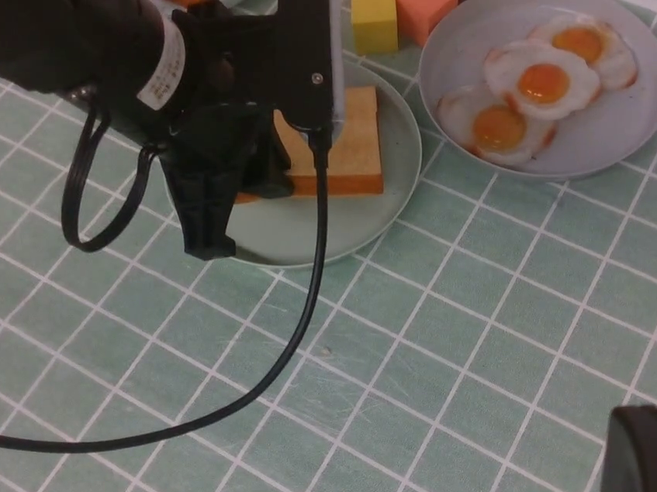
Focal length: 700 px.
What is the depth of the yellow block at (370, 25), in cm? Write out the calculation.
Actual size ≈ 3.4 cm
Edge pixels: (352, 26), (396, 24)
Apparent size = √((396 - 352)² + (26 - 24)²) = 44 px
Depth = focal length · actual size / apparent size = 700 · 3.4 / 44 = 54.1 cm
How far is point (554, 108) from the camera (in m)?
0.52
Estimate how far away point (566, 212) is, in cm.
50.3
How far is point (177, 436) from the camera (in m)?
0.45
